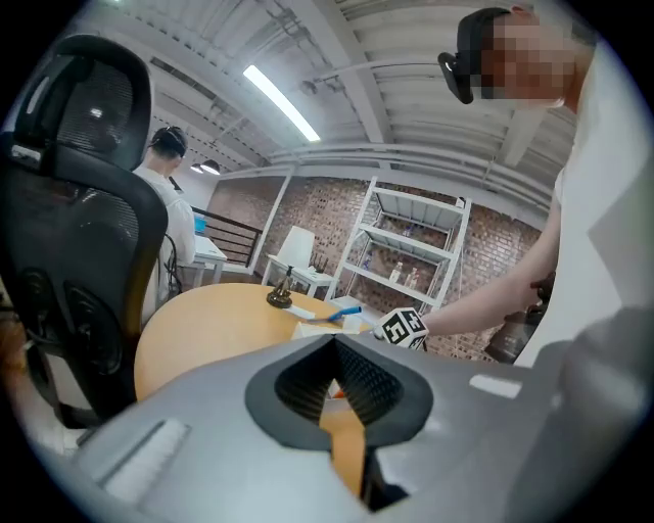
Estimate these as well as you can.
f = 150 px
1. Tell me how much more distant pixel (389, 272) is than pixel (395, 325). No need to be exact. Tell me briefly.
1.78 m.
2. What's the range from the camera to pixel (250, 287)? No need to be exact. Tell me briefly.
That's 0.61 m.
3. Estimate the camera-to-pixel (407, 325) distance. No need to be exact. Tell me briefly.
About 0.24 m from the camera.
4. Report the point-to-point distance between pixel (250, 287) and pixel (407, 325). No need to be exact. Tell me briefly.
Just about 0.60 m.
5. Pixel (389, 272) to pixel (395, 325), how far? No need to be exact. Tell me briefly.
Close to 1.92 m.
